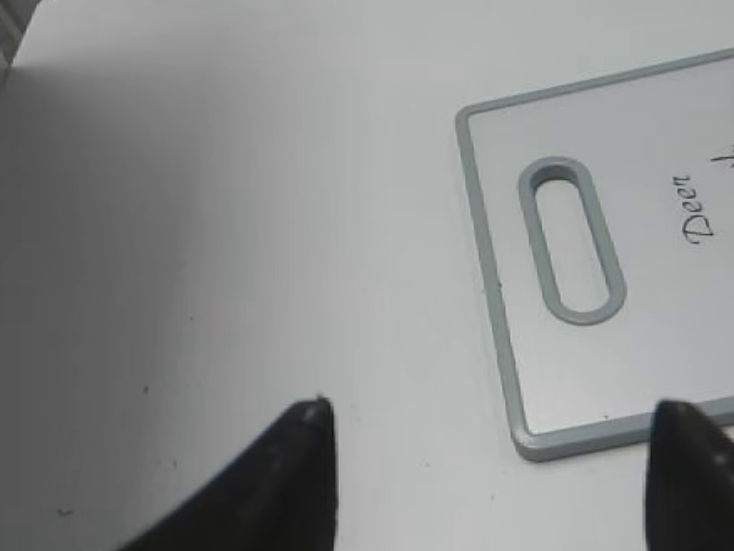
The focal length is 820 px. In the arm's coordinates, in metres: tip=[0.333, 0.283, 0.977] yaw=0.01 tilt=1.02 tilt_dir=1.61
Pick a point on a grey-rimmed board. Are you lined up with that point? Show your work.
Grey-rimmed board: at (713, 311)
Where the gripper would land if lowered vertically: below the image
Gap right in the image ≈ 0.095 m
Gap up in the image ≈ 0.155 m
Image right, in the arm's axes = (cos(yaw), sin(yaw)) = (cos(0.01), sin(0.01)) = (1.000, 0.010)
Image up, in the arm's axes = (-sin(yaw), cos(yaw)) = (-0.010, 1.000)
Move = gap right · image right + gap up · image up = 0.095 · (1.000, 0.010) + 0.155 · (-0.010, 1.000) = (0.093, 0.156) m
New position = tip + move = (0.333, 0.283) + (0.093, 0.156) = (0.426, 0.439) m
Distance to move = √(0.093² + 0.156²) = 0.182 m
Lined up (within 0.02 m)? 0.182 ≥ 0.02, so no
